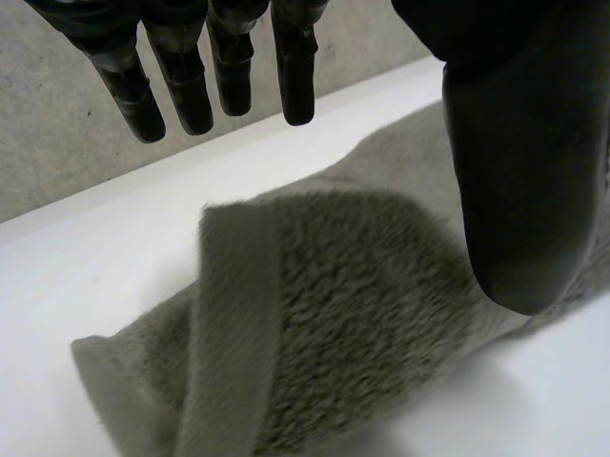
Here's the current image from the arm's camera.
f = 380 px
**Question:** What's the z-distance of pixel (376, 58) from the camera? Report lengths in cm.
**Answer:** 73.6 centimeters

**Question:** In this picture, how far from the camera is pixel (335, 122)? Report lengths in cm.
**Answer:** 51.7 centimeters

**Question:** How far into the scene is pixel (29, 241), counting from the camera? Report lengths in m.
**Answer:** 0.432 meters

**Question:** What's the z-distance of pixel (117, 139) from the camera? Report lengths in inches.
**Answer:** 22.8 inches

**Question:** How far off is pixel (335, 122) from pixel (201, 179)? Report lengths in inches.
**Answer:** 7.8 inches

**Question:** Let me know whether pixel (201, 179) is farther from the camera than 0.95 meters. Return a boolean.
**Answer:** false

